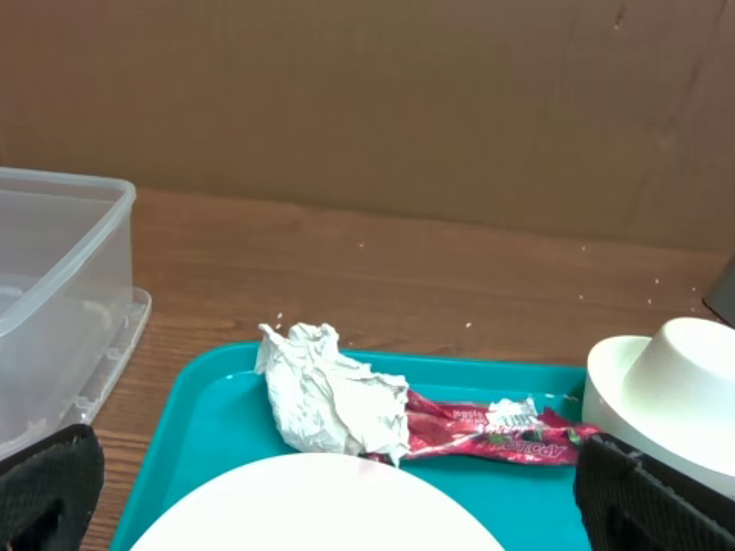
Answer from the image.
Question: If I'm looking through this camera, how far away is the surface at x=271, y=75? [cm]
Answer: about 53.6cm

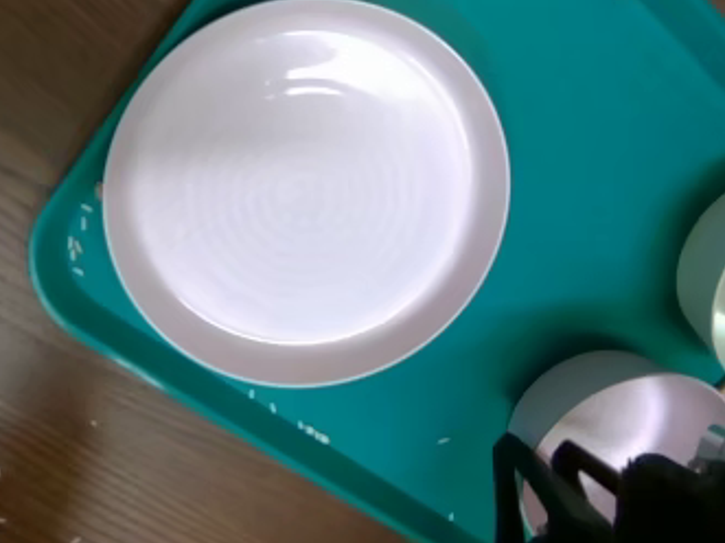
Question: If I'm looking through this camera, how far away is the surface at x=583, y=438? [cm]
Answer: about 42.7cm

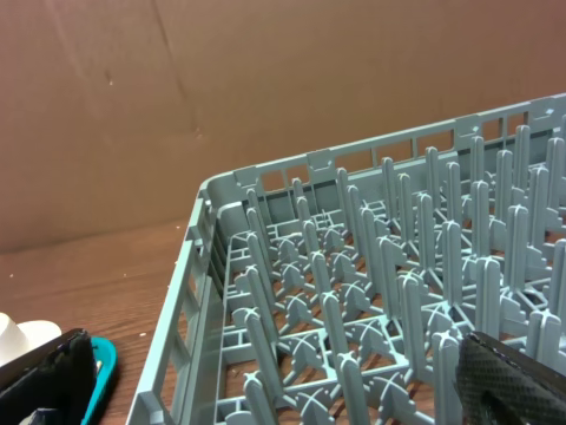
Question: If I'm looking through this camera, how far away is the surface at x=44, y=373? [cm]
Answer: about 7.4cm

